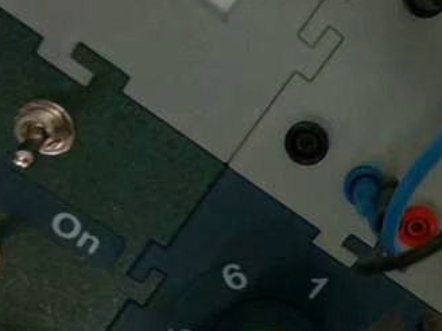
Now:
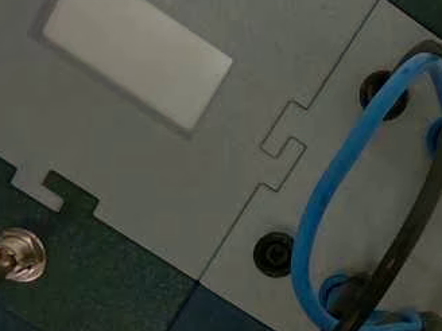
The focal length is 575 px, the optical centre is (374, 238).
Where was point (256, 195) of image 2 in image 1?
[290, 84]
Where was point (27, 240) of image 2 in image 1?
[55, 113]
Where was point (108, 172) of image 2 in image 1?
[140, 49]
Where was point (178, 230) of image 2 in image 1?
[210, 113]
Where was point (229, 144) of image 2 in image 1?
[266, 29]
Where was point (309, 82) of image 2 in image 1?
out of view
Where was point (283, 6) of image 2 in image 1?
out of view
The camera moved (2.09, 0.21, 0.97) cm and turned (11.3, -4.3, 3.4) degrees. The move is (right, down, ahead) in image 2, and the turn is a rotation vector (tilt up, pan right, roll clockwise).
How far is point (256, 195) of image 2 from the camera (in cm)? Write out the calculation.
Match in image 1: (290, 84)
Lens distortion: small
With the camera's turn undone = (290, 84) rotated by (-11.3, 4.3, -3.4) degrees = (330, 205)
Disparity in x = 330 - 256 = 74 px
Pixels from centre = 330 - 374 = -44 px
Depth = (focal length * move right - pixels from centre * move ahead) / disparity = (575 * 2.09 - (-44) * 0.97) / 74 = (1201.75 - (-42.68)) / 74 = 1244.43 / 74 = 16.8 cm
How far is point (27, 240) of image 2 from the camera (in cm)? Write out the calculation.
Match in image 1: (55, 113)
Lens distortion: small
With the camera's turn undone = (55, 113) rotated by (-11.3, 4.3, -3.4) degrees = (112, 247)
Disparity in x = 112 - 27 = 85 px
Pixels from centre = 112 - 374 = -262 px
Depth = (focal length * move right - pixels from centre * move ahead) / disparity = (575 * 2.09 - (-262) * 0.97) / 85 = (1201.75 - (-254.14)) / 85 = 1455.89 / 85 = 17.1 cm
